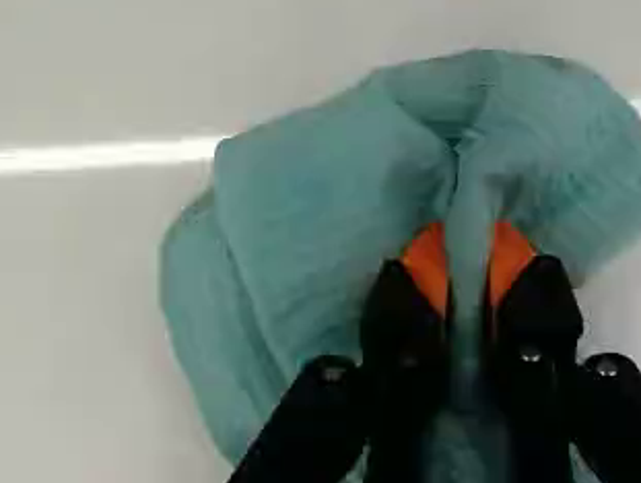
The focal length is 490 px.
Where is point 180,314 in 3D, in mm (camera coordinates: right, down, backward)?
(-50, 26, -214)

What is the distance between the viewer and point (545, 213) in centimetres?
17.1

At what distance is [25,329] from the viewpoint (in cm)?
25.3

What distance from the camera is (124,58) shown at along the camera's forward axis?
0.867ft

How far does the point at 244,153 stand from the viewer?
20.9 centimetres

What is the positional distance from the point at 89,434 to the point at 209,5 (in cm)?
19.5

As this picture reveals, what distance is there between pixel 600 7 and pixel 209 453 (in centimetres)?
26.1

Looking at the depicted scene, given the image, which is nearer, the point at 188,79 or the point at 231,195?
the point at 231,195

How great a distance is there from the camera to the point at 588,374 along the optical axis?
12.0cm

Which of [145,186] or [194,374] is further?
[145,186]

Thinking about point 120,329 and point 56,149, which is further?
point 56,149

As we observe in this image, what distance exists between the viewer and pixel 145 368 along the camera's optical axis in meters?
0.238

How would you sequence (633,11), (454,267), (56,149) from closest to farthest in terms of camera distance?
1. (454,267)
2. (633,11)
3. (56,149)

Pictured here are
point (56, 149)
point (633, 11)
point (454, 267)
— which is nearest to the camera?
point (454, 267)

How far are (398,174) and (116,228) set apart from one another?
0.134 meters

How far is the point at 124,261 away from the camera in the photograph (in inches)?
9.75

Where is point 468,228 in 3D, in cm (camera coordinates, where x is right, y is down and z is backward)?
(4.5, -0.3, -14.7)

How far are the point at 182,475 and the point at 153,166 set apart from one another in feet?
0.421

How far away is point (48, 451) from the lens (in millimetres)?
242

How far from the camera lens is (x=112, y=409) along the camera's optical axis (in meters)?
0.239

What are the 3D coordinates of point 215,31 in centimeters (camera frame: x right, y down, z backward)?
(-5.2, -10.4, -25.5)

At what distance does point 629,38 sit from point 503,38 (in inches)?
2.46

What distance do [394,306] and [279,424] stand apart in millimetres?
36
